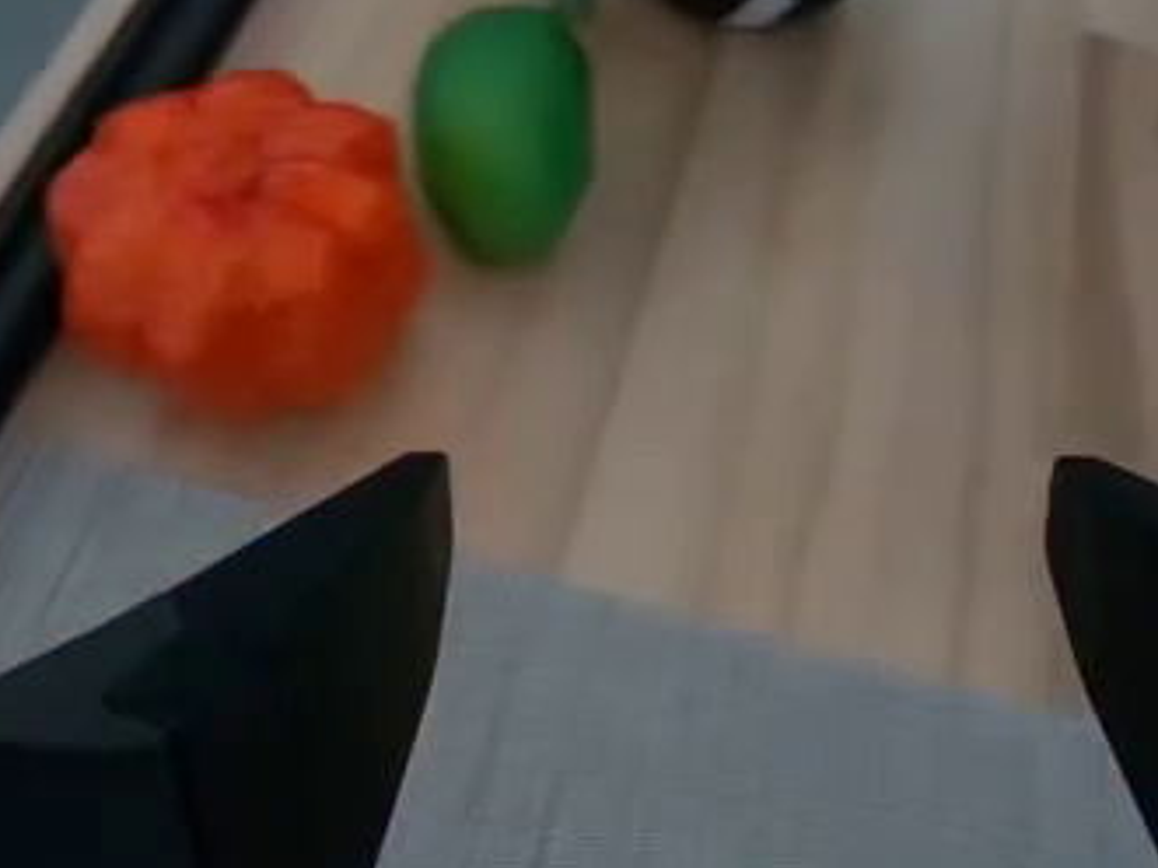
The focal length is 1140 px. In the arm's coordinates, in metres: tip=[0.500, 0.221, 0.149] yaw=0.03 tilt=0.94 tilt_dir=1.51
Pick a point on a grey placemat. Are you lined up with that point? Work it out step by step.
Grey placemat: pixel (687, 782)
Spot straight below the gripper: (636, 807)
Error right in the image ≈ 0.011 m
Error up in the image ≈ 0.006 m
Image right, in the arm's axes = (cos(yaw), sin(yaw)) = (cos(0.03), sin(0.03)) = (1.000, 0.030)
Image up, in the arm's axes = (-sin(yaw), cos(yaw)) = (-0.030, 1.000)
Move = error right × image right + error up × image up = 0.011 × (1.000, 0.030) + 0.006 × (-0.030, 1.000) = (0.011, 0.006) m
Goal = tip + move = (0.500, 0.221) + (0.011, 0.006) = (0.511, 0.227) m
Distance to move = √(0.011² + 0.006²) = 0.013 m
Lined up (within 0.02 m)? 0.013 < 0.02, so yes
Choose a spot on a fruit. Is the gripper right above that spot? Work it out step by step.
Fruit: pixel (502, 96)
Spot straight below the gripper: (636, 807)
Error right in the image ≈ -0.039 m
Error up in the image ≈ 0.147 m
Image right, in the arm's axes = (cos(yaw), sin(yaw)) = (cos(0.03), sin(0.03)) = (1.000, 0.030)
Image up, in the arm's axes = (-sin(yaw), cos(yaw)) = (-0.030, 1.000)
Move = error right × image right + error up × image up = -0.039 × (1.000, 0.030) + 0.147 × (-0.030, 1.000) = (-0.043, 0.146) m
Goal = tip + move = (0.500, 0.221) + (-0.043, 0.146) = (0.457, 0.367) m
Distance to move = √((-0.043)² + 0.146²) = 0.152 m
Lined up (within 0.02 m)? 0.152 ≥ 0.02, so no
